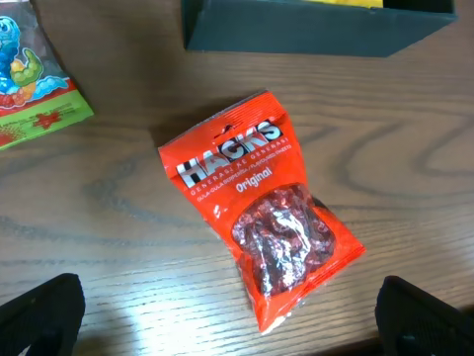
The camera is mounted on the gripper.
[request] Is the robot's tool lined up with the packet at (232, 161), allowing 3.7 centimetres of error?
[reply] yep
[request] In gripper-forward terms, how far away is the packet at (232, 161) from the tips? A rough figure will do. Spell it out.
[reply] fifteen centimetres
